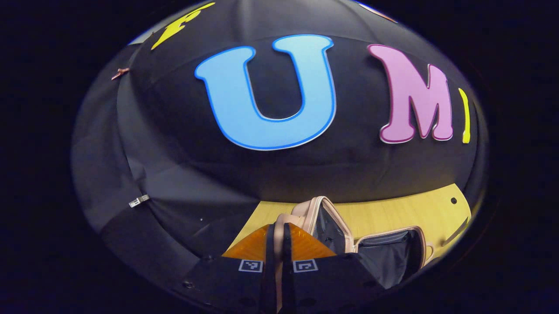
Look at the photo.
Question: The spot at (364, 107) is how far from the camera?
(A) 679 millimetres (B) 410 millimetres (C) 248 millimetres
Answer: C

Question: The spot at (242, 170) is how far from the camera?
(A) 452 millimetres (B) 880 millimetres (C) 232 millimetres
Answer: A

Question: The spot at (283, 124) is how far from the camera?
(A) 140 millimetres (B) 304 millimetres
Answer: B

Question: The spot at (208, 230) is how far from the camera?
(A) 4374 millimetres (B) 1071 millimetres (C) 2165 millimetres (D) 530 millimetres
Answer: D

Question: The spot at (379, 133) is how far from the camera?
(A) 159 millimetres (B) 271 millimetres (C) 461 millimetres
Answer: B

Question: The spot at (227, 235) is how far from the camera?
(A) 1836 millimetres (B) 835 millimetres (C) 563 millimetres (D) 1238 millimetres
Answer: C

